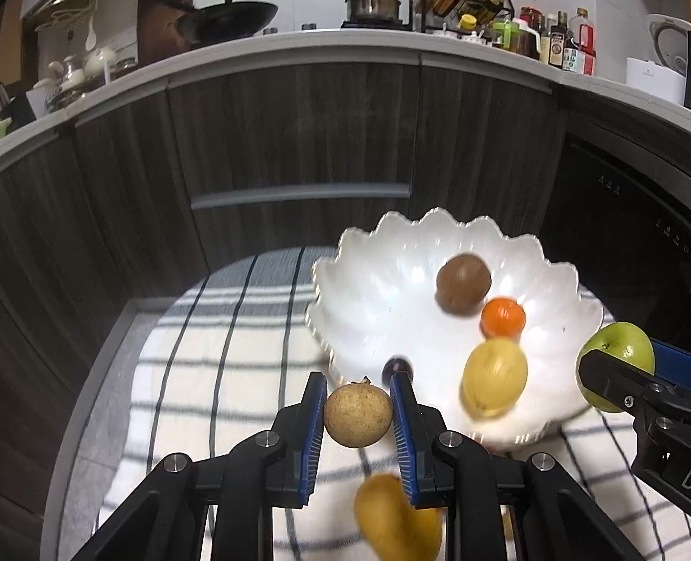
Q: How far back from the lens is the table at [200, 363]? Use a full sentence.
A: The camera is separated from the table at [200, 363] by 11.0 in.
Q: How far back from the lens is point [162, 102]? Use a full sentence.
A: The camera is separated from point [162, 102] by 22.5 in.
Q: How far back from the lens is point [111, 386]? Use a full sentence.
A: The camera is separated from point [111, 386] by 29.9 in.
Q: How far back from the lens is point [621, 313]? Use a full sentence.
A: The camera is separated from point [621, 313] by 18.2 in.
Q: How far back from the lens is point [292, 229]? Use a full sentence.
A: The camera is separated from point [292, 229] by 32.4 in.
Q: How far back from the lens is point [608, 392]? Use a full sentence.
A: The camera is separated from point [608, 392] by 3.5 in.
